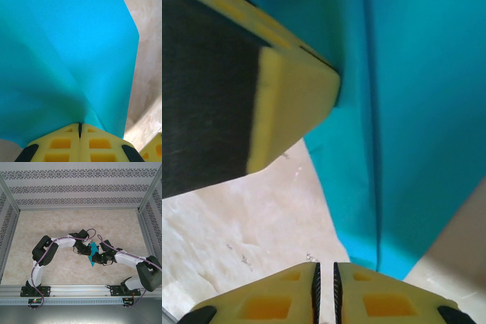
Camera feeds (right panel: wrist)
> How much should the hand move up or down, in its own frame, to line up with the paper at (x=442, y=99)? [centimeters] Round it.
Up by 5 cm
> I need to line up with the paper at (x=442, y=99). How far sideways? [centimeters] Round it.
Right by 3 cm
